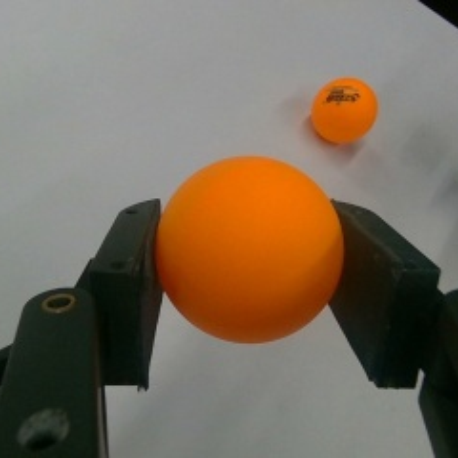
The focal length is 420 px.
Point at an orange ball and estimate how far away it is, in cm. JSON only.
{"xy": [249, 237], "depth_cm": 8.0}
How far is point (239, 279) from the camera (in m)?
0.08
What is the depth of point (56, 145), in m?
0.21
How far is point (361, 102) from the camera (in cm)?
24.5
